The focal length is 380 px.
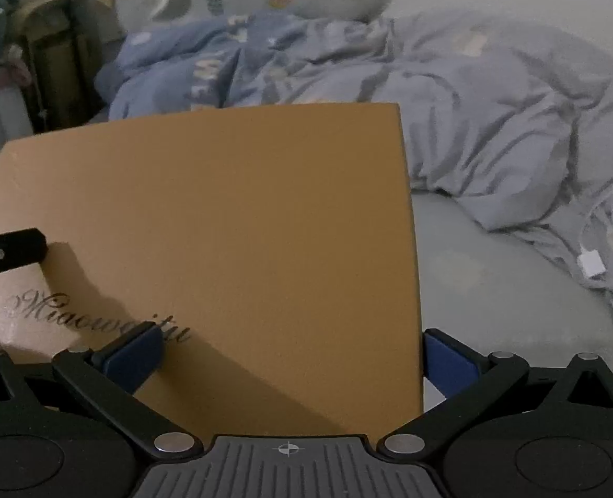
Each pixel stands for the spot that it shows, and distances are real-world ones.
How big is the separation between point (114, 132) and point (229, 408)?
14.5 cm

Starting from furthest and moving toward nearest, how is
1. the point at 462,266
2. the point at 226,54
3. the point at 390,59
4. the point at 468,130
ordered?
the point at 390,59, the point at 226,54, the point at 468,130, the point at 462,266

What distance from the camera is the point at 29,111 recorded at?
1.099 metres

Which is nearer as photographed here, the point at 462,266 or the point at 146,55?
the point at 462,266

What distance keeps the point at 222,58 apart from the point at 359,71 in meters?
0.325

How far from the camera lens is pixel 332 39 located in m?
0.969

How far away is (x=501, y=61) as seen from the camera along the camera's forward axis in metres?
0.739

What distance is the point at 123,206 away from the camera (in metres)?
0.156

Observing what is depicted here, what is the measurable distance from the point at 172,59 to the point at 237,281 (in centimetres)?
108.2

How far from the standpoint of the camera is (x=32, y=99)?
110.3cm

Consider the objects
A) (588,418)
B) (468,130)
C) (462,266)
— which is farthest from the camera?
(468,130)

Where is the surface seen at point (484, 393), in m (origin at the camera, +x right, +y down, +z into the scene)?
(0.037, 0.030, 0.072)

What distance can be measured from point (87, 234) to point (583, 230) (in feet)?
2.767

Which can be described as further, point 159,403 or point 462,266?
point 462,266

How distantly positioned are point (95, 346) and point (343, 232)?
3.98 inches

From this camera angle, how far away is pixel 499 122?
725 millimetres

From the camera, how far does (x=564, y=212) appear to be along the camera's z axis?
68.7cm

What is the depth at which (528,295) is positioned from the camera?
1.990 feet

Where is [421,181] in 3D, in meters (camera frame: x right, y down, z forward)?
(0.239, -0.138, 0.786)

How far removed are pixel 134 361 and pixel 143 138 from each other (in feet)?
0.372

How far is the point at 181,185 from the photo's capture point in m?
0.158

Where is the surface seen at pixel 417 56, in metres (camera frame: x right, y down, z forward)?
(0.282, -0.478, 0.875)

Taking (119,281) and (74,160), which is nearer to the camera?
(119,281)
